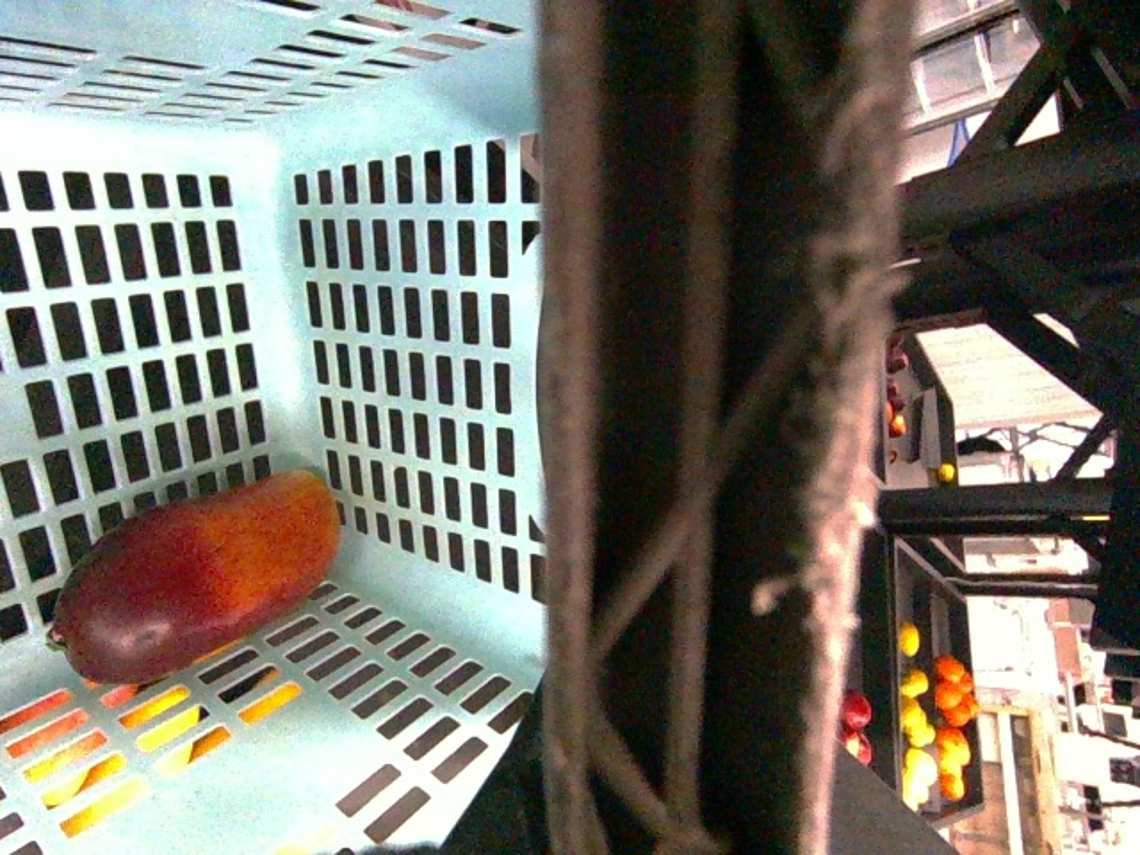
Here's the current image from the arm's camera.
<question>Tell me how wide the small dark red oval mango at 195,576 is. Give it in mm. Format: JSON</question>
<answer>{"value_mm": 59}</answer>
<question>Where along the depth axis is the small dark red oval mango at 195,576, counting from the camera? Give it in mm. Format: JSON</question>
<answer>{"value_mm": 266}</answer>
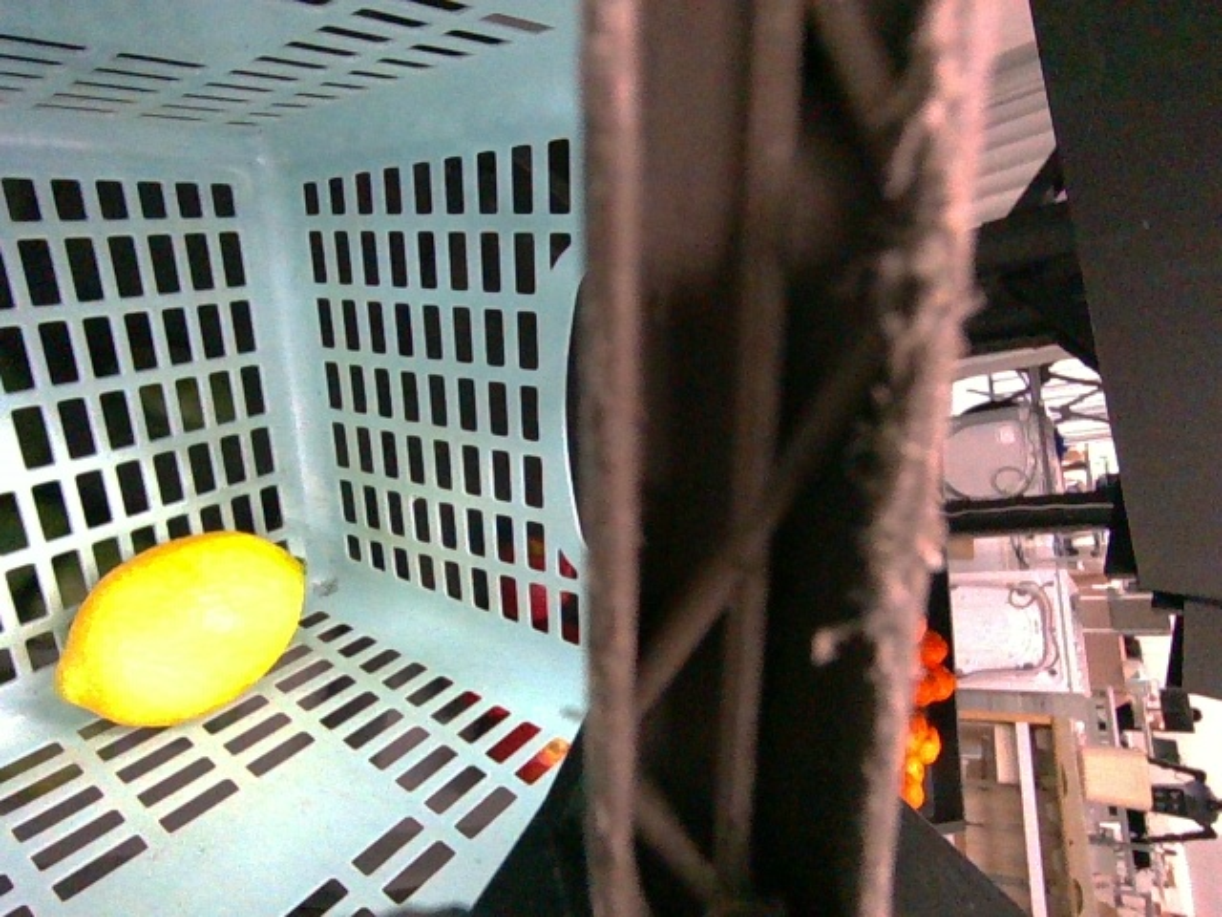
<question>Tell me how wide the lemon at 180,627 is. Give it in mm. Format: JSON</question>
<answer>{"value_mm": 67}</answer>
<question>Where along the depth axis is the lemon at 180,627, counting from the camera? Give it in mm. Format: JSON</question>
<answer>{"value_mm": 264}</answer>
